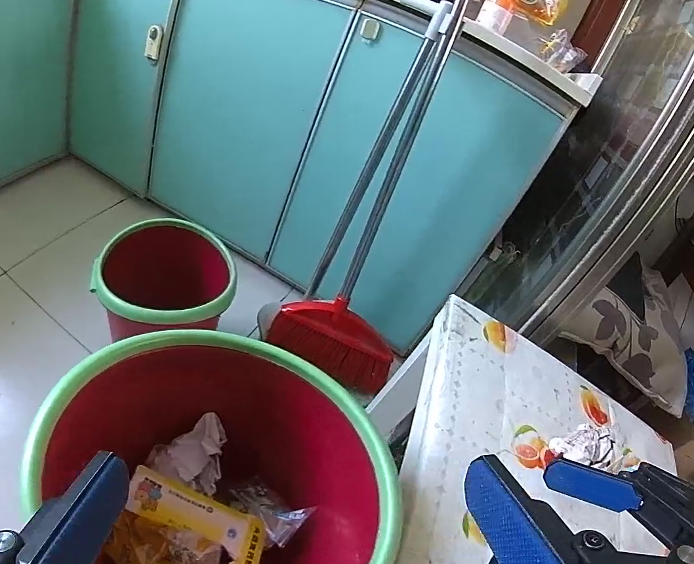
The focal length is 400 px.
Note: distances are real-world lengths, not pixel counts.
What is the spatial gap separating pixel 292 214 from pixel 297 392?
668 mm

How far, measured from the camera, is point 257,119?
2.739 ft

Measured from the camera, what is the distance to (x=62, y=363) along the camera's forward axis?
2.176ft

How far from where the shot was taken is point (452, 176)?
0.748 m

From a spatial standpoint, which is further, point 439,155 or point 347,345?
point 347,345

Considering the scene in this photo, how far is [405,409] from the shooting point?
1.981ft

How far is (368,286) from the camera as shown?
952 mm

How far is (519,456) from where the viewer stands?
36.9 cm

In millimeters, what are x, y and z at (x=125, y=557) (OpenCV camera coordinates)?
(-198, 249, 264)

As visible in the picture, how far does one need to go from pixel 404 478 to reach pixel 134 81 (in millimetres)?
1085

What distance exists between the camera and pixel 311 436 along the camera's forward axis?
32.5 cm

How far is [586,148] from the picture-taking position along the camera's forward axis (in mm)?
696

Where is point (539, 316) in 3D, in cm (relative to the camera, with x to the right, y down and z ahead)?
(29.4, 4.4, 56.3)

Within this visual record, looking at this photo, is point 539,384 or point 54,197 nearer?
point 539,384

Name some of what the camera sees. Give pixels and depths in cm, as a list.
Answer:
- crumpled foil wrapper (588, 445): 35.5 cm
- yellow box (197, 511): 30.7 cm

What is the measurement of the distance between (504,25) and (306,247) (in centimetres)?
68.0

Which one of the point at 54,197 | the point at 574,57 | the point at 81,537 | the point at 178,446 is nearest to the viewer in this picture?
the point at 81,537

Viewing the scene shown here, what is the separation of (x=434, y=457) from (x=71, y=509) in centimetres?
31.6
